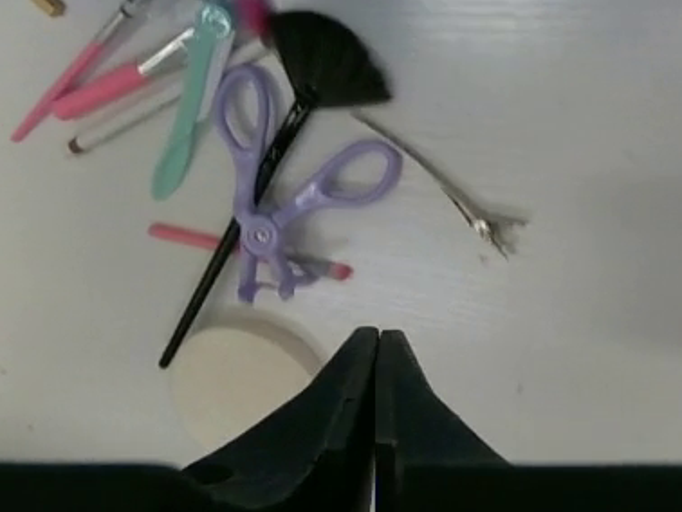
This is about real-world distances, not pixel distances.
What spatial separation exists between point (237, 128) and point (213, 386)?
5.11 inches

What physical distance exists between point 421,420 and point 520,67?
201 millimetres

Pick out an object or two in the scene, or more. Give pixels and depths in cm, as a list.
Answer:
- round cream puff (237, 377): 35.3 cm
- black fan brush (323, 58): 28.7 cm
- thin metal clip (444, 179): 28.8 cm
- mint stick (192, 116): 31.8 cm

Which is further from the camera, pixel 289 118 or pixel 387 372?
pixel 289 118

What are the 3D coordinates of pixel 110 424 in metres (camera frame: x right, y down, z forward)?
(-0.131, 0.097, 0.418)

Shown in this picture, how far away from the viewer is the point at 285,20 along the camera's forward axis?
28.9cm

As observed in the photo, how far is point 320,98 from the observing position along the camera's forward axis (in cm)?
29.4

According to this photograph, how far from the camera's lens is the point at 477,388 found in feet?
1.033

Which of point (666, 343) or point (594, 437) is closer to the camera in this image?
point (666, 343)

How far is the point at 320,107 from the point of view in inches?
11.66

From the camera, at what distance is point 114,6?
1.063ft

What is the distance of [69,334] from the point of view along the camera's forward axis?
1.331ft

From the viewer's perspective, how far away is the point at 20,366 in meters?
0.431

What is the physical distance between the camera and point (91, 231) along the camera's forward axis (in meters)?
0.374

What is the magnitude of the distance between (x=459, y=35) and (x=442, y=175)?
0.056 metres

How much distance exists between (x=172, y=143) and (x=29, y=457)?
0.246 m

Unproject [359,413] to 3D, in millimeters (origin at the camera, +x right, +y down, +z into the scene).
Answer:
(3, 21, 97)

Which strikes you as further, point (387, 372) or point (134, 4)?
point (134, 4)
